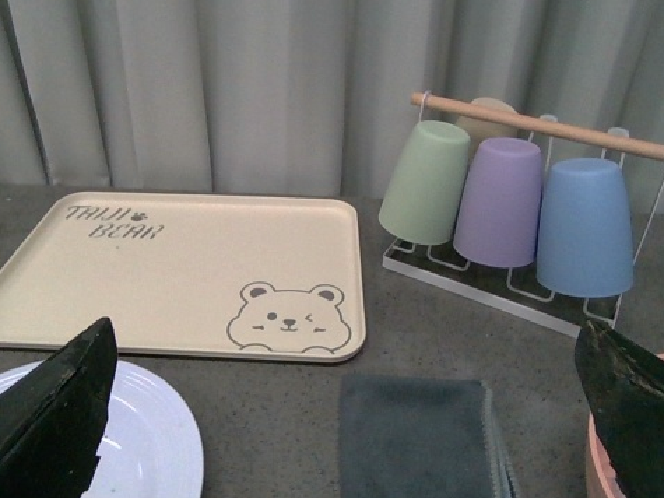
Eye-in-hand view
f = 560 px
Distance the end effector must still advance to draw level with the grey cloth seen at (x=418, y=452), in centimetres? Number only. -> 19
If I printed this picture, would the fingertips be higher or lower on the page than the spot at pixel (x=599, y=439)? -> higher
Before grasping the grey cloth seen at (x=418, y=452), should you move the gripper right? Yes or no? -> yes
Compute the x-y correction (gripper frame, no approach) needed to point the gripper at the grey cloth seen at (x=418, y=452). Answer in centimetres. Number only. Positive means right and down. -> (9, 29)
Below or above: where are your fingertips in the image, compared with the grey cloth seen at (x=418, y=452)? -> above
